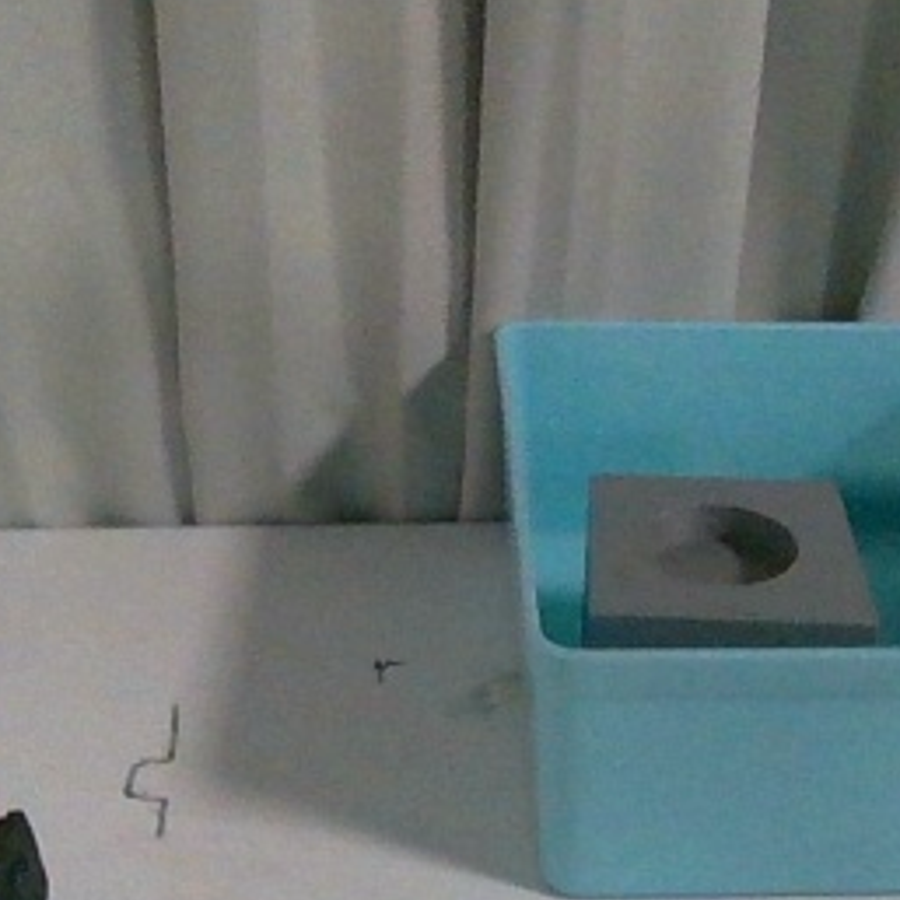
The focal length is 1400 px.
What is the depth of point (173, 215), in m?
0.545
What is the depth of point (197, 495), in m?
0.632
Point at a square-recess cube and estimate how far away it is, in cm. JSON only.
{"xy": [702, 562], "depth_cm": 47.8}
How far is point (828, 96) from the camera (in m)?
0.553
